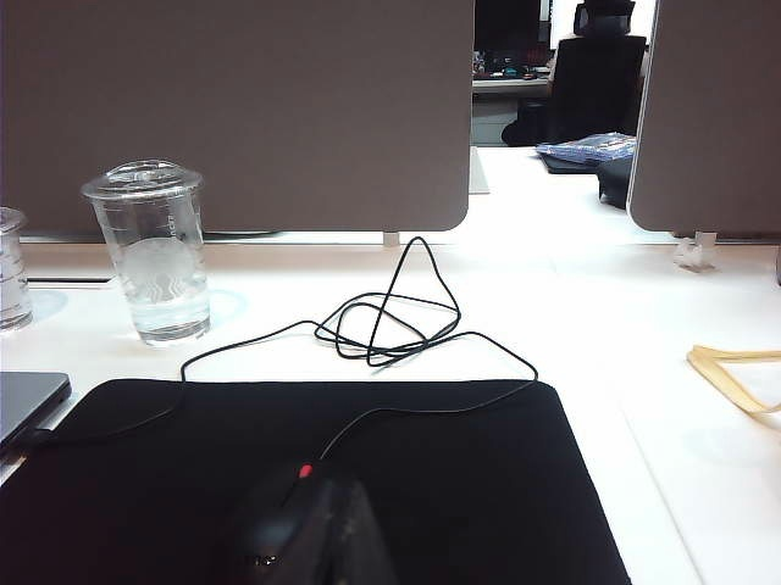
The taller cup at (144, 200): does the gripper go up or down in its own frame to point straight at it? down
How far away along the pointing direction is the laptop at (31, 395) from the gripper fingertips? 9.3 in
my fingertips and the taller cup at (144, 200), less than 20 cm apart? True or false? false
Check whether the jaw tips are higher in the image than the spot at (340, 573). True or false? true
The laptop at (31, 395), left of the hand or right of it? left
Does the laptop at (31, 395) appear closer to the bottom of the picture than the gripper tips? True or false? false
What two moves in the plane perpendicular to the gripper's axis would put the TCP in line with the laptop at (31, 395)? 10.3 in left, 7.6 in down
